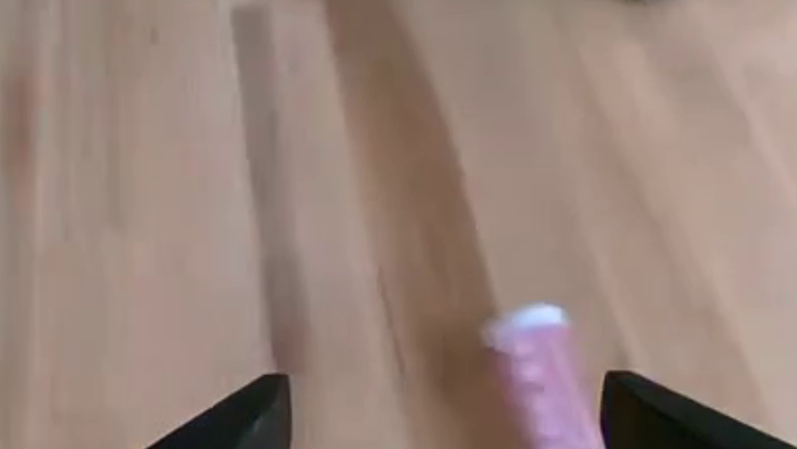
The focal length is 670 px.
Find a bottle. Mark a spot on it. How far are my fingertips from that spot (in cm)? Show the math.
Where the fingertips would meet: at (456, 399), depth: about 10.9 cm
Bottle: at (547, 402), depth: about 24.2 cm
Forward = object depth - fingertip depth = 24.2 - 10.9 = 13.3 cm
Right of the fingertips: about 4.6 cm
Down from the fingertips: about 2.4 cm
Distance = sqrt(forward^2 + right^2 + down^2) = sqrt(13.3^2 + 4.6^2 + 2.4^2) = 14.3 cm
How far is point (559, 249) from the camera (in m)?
0.27
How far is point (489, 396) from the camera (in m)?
0.24
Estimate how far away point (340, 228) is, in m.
0.27
